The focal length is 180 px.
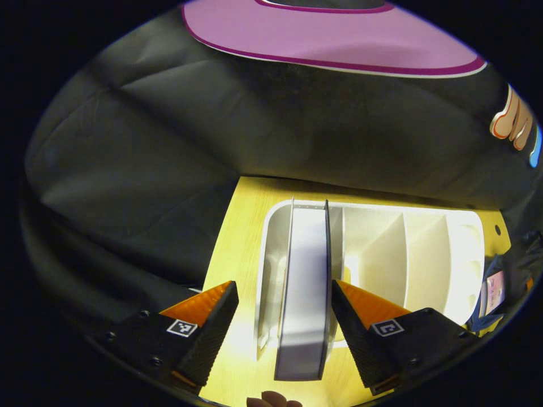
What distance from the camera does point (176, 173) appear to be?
1.030 ft

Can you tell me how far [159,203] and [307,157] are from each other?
0.320 meters

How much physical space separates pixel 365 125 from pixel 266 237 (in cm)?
19.5

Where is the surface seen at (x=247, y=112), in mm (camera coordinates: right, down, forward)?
(-33, -133, 207)

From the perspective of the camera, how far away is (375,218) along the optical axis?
21.2 centimetres

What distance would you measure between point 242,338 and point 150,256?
1.102 ft

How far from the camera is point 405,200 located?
0.372 meters

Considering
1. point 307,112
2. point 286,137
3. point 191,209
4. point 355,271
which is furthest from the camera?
point 191,209

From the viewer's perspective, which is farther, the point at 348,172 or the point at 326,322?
the point at 348,172

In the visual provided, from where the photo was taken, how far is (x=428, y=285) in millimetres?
171

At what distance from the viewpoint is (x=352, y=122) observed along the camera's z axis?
0.191 metres

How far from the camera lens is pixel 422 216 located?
197 millimetres

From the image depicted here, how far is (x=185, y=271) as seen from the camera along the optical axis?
505 mm

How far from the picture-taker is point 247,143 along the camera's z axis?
0.270 meters

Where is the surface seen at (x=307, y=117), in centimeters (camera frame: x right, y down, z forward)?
(4.4, -12.4, 20.1)

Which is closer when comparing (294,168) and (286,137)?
(286,137)

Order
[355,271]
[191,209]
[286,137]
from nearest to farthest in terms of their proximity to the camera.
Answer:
[286,137]
[355,271]
[191,209]

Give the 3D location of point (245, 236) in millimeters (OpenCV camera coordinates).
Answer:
(-54, 77, 365)

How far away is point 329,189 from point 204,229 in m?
0.350

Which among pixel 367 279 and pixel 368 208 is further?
pixel 367 279

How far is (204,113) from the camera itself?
0.209m

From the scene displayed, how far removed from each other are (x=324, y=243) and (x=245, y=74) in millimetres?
210

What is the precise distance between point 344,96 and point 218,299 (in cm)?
24.5
